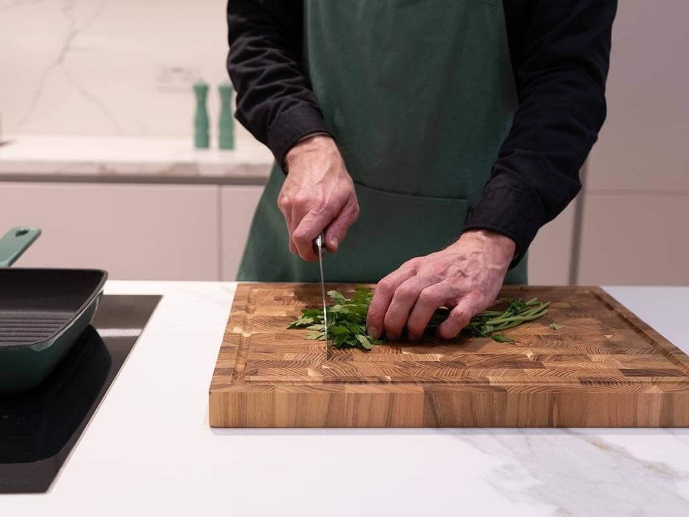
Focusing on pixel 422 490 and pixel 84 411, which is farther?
pixel 84 411

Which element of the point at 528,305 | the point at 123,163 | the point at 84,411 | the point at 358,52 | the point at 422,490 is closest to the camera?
the point at 422,490

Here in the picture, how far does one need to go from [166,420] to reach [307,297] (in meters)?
0.37

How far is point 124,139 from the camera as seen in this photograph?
281 cm

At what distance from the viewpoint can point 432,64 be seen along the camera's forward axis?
1300mm

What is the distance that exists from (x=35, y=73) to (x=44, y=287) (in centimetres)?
200

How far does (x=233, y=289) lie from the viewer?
1.23 metres

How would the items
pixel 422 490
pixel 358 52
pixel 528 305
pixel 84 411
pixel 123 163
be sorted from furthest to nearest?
pixel 123 163, pixel 358 52, pixel 528 305, pixel 84 411, pixel 422 490

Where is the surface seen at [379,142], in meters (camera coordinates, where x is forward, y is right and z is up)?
(1.34, 0.06, 0.19)

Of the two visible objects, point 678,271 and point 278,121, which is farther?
point 678,271

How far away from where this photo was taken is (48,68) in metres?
2.81

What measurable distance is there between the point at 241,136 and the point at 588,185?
46.4 inches

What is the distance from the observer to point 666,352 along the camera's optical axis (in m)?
0.93

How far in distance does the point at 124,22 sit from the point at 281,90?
68.1 inches

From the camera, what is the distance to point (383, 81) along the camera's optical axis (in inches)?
51.9

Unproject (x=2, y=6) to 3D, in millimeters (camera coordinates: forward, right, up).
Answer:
(2765, -1162, 856)

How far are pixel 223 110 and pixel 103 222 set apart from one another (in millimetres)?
550

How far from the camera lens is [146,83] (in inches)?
112

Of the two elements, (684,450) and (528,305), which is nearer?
(684,450)

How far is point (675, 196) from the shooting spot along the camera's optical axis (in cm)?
246

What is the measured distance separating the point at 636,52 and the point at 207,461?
2.02 m

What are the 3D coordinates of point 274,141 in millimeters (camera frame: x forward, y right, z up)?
(1228, -105, 176)

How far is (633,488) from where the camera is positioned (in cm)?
69
